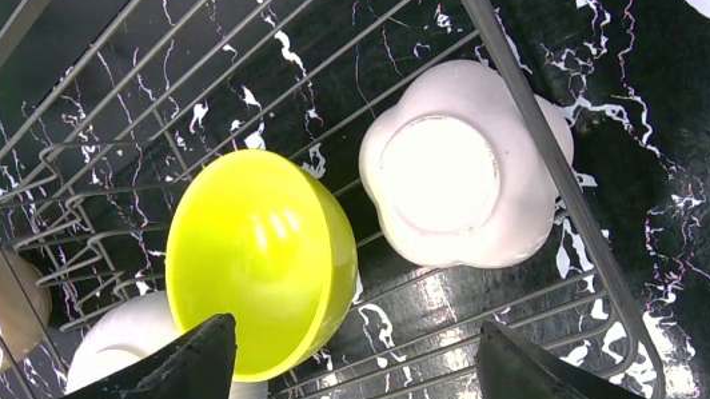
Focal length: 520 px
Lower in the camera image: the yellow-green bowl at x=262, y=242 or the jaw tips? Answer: The jaw tips are lower in the camera image.
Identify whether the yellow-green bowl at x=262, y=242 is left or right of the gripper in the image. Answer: That's left.
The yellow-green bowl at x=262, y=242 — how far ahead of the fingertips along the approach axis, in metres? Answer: About 0.114 m along the axis.
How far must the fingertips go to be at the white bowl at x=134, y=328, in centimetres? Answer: My estimate: 17.6 cm.
